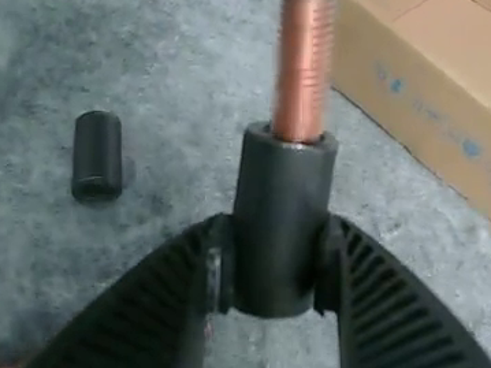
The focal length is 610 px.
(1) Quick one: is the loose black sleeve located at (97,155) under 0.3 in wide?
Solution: No.
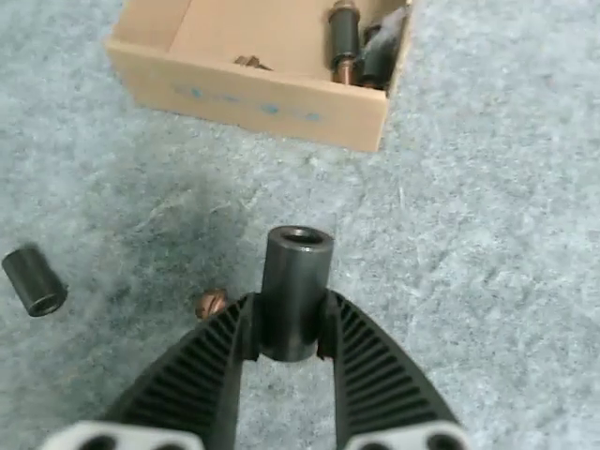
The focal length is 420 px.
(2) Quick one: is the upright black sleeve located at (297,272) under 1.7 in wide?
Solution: Yes.
